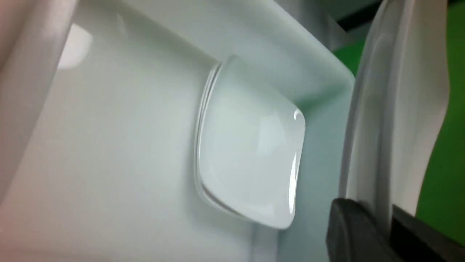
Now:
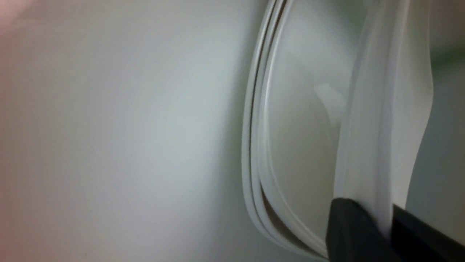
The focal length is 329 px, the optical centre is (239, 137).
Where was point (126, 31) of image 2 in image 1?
[137, 120]
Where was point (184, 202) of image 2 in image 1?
[166, 190]
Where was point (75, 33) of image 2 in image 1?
[118, 125]
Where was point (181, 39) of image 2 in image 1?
[162, 117]
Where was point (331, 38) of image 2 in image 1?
[245, 103]
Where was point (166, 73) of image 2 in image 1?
[155, 134]
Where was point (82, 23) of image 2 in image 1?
[120, 120]
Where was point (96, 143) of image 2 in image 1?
[128, 167]
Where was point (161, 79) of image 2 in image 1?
[153, 137]
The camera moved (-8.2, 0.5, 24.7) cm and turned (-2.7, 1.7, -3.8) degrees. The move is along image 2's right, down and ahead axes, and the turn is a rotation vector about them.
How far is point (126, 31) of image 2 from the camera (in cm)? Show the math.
In image 1: (137, 120)
Lens distortion: small
With the camera's turn undone = (137, 120) rotated by (2.7, -1.7, 3.8) degrees = (128, 97)
Parallax in y = 97 − 31 = 66 px
Pixels from centre = 97 − 137 = -40 px
Depth = (focal length × move down − pixels from centre × move ahead) ÷ parallax = (329 × 0.5 − (-40) × 24.7) ÷ 66 = (164.5 − (-988)) ÷ 66 = 1152.5 ÷ 66 = 17.5 cm
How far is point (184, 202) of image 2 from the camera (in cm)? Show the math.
In image 1: (166, 190)
Lens distortion: small
With the camera's turn undone = (166, 190) rotated by (2.7, -1.7, 3.8) degrees = (153, 169)
Parallax in y = 169 − 202 = -33 px
Pixels from centre = 169 − 137 = 32 px
Depth = (focal length × move down − pixels from centre × move ahead) ÷ parallax = (329 × 0.5 − 32 × 24.7) ÷ (-33) = (164.5 − 790.4) ÷ (-33) = -625.9 ÷ (-33) = 19.0 cm
